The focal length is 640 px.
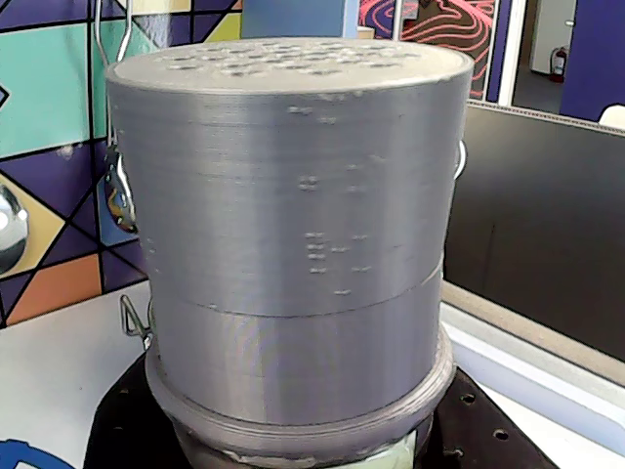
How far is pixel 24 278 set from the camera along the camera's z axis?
271mm

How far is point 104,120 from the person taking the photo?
0.271 meters

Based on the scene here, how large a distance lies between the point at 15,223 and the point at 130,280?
7.9cm

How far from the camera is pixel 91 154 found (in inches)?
10.73

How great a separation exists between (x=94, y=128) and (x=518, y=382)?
20.3 cm

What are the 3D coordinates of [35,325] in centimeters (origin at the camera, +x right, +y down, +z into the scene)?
(-13.3, 4.2, 27.5)

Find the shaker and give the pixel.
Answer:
(294, 216)

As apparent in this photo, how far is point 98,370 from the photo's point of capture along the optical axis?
0.824ft

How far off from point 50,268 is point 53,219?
2.3cm

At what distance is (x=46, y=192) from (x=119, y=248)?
4.6 cm

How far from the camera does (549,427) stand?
23.1 cm

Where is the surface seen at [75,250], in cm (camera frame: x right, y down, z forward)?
(-11.7, 0.9, 28.2)

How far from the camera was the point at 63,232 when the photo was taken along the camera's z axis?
276 millimetres

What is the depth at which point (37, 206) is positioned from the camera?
0.863ft

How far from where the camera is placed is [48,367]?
25.2 cm
